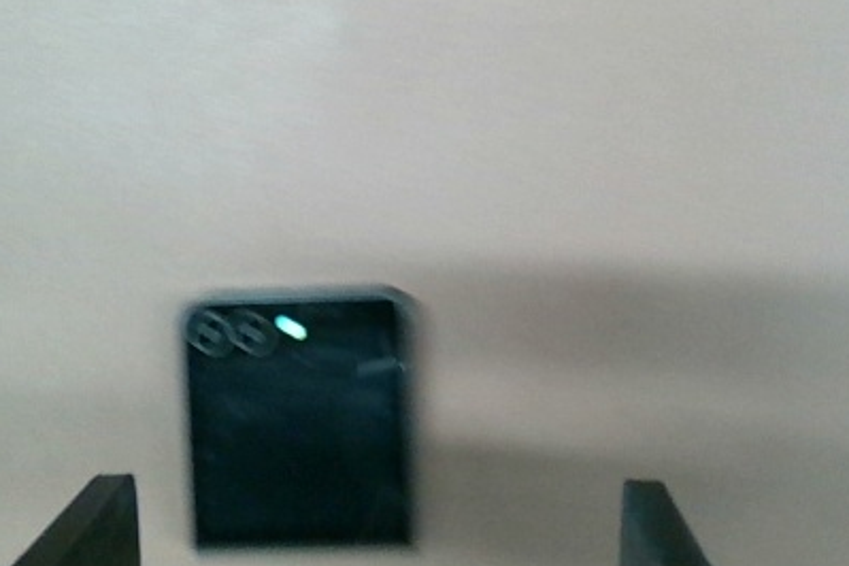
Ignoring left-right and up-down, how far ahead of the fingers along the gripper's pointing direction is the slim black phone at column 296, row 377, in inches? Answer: 3.9
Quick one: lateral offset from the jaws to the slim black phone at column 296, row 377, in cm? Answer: left 3.5
